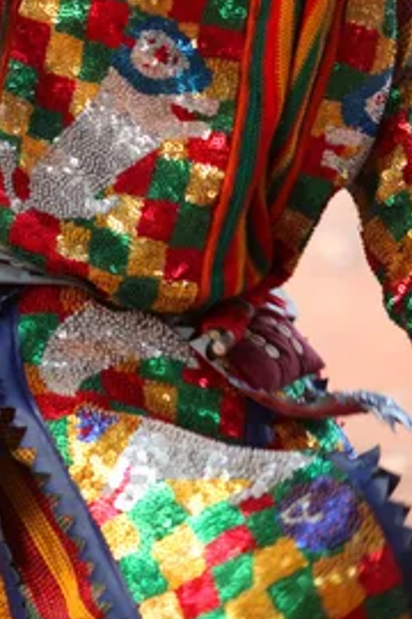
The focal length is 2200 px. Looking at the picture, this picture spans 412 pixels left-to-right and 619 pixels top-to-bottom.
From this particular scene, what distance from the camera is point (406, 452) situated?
7.75m

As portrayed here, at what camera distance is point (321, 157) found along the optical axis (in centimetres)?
330

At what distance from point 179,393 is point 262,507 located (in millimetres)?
297

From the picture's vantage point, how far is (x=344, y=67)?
3.27 meters

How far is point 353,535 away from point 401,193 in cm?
63

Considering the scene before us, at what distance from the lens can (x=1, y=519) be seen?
333 centimetres

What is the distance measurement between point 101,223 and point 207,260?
0.16 m

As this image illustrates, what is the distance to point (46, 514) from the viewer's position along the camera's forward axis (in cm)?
327

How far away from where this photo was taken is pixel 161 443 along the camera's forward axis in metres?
3.11

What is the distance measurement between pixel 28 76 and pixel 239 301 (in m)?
0.47

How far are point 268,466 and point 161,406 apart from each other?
23 cm

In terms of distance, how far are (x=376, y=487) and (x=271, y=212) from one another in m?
0.55

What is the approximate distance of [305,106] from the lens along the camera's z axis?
127 inches

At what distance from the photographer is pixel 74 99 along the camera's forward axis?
3225 mm

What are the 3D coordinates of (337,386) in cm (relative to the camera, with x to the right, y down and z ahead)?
(48, 28, 812)

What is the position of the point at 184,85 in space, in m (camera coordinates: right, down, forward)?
(-0.03, -0.33, 3.22)

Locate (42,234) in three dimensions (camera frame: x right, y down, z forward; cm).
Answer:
(-24, -11, 322)

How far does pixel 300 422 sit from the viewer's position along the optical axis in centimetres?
338
